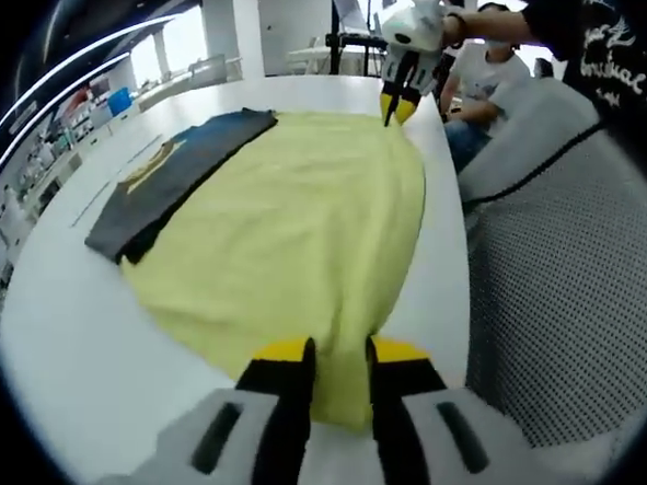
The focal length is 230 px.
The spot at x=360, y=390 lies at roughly 10.5 cm from the camera.
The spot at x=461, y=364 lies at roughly 10.7 cm from the camera.
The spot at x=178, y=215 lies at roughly 20.5 cm from the camera.
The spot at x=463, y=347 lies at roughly 11.3 cm from the camera.
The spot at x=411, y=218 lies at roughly 18.2 cm from the camera.
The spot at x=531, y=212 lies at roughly 11.9 cm from the camera.
